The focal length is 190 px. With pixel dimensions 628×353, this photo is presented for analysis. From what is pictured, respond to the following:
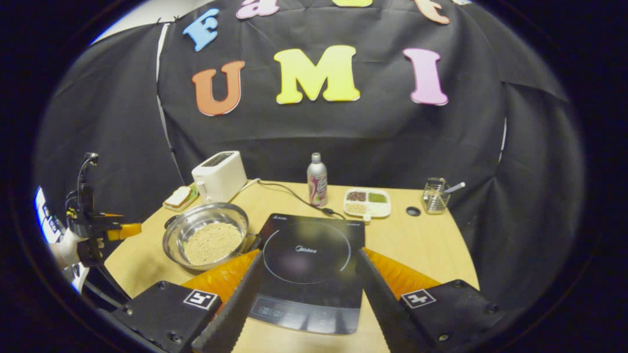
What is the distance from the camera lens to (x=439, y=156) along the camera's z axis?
0.684 metres

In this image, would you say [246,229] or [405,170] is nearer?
[246,229]

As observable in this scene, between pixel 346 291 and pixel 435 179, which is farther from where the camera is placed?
pixel 435 179

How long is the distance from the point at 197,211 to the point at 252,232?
20.0 cm

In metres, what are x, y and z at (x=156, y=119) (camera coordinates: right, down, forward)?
(-0.906, -0.385, 0.738)

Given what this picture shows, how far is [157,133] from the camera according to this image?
76.1 cm

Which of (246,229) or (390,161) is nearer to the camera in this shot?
(246,229)

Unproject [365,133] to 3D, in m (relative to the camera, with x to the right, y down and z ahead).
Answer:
(0.212, -0.200, 0.735)

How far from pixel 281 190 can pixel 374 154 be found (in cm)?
43.1

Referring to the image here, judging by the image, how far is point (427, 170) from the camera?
731mm

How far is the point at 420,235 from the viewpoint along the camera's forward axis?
1.489ft

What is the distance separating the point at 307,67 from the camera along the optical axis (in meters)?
0.650

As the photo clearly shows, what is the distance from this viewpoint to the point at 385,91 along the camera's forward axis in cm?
63.1

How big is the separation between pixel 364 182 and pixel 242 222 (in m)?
0.570

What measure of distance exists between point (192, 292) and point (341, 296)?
0.989 feet

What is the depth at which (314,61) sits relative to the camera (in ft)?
2.079

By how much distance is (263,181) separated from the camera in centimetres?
85.9

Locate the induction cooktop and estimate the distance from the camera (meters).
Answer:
(306, 270), 0.342 meters
